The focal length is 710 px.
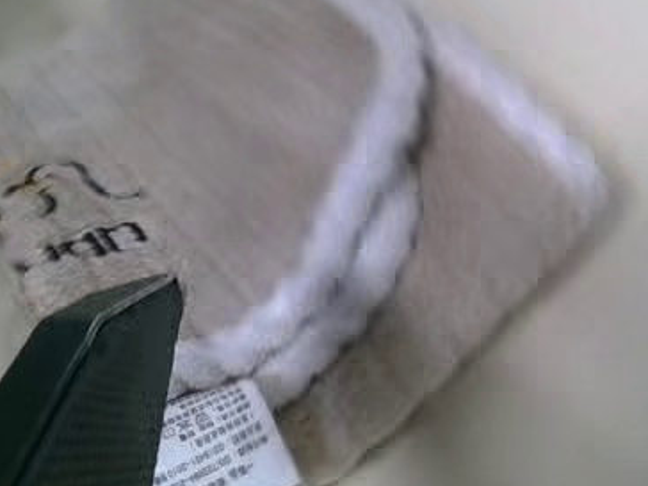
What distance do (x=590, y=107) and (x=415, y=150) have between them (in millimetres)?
39

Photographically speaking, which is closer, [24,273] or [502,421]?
[502,421]

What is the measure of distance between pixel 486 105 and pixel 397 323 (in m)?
0.06

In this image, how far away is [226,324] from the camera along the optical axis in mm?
154

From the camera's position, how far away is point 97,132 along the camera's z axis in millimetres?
206

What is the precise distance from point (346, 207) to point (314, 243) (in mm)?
11

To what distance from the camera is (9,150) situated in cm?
21.2

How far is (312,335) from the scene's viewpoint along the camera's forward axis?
14.6 cm

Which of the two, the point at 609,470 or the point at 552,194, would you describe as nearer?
the point at 609,470

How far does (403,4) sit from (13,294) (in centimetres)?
12.8

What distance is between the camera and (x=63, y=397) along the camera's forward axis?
65mm

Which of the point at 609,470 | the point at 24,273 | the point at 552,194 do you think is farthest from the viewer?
the point at 24,273

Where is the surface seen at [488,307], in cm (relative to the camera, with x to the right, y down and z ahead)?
(3.2, 1.2, 13.5)

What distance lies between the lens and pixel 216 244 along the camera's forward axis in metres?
0.17

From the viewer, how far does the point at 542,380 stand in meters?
0.12

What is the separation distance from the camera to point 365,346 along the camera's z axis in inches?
5.53

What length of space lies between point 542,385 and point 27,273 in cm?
12.5

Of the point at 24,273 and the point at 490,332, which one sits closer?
the point at 490,332

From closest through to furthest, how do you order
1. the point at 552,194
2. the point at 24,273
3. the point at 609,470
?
1. the point at 609,470
2. the point at 552,194
3. the point at 24,273

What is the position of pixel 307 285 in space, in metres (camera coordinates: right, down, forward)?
(-0.003, 0.009, 0.152)

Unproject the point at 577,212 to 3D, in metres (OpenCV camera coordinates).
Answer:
(0.051, -0.006, 0.139)

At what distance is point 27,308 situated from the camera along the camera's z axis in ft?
0.58

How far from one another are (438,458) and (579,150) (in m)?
0.07
